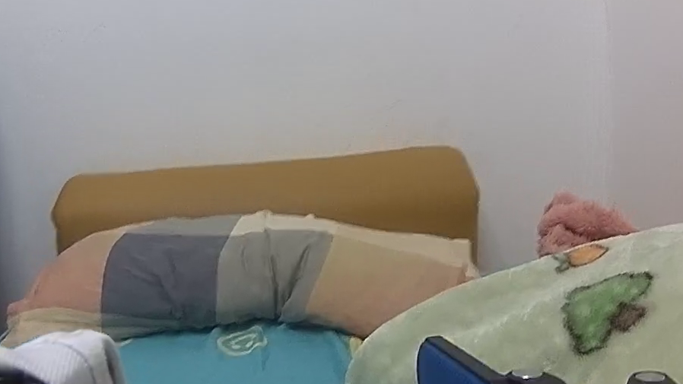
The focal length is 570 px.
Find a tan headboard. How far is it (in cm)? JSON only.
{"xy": [408, 190], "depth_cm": 104.3}
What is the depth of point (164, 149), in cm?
117.9
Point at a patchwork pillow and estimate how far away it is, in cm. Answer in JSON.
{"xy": [160, 276], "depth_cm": 76.1}
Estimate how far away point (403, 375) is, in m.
0.451
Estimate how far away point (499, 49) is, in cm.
108.8
